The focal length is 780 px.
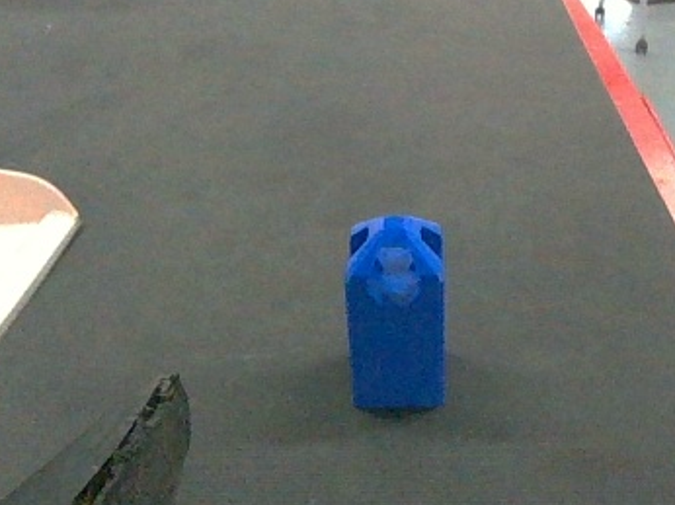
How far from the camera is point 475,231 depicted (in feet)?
1.798

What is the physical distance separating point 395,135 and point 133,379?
356mm

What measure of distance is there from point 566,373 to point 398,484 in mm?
116

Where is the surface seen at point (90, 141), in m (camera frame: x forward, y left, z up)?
(0.721, 0.218, 0.100)

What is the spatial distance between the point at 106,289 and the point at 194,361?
0.101 meters

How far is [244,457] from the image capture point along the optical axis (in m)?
0.381

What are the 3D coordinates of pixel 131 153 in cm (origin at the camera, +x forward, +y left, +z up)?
(69.2, 17.5, 8.6)

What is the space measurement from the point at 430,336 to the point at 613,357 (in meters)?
0.118

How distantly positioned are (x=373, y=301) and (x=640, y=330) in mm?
176

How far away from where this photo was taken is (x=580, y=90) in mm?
773

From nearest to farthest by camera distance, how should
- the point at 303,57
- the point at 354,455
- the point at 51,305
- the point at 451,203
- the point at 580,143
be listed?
the point at 354,455 < the point at 51,305 < the point at 451,203 < the point at 580,143 < the point at 303,57

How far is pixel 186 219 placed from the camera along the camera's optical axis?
1.917 ft

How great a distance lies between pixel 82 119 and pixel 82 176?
12.8 centimetres

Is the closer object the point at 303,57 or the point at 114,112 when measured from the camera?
the point at 114,112

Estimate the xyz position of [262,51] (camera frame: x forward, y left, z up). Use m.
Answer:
(0.912, 0.085, 0.234)

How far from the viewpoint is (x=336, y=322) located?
1.520 feet

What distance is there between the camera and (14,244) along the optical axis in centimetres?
55.1

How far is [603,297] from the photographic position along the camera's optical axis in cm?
46.8

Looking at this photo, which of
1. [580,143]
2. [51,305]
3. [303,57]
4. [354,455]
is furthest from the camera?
[303,57]

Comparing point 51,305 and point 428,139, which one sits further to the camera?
point 428,139

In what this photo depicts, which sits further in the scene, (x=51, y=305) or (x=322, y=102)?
(x=322, y=102)

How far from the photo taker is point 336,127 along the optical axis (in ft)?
2.362

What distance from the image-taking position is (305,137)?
705 mm
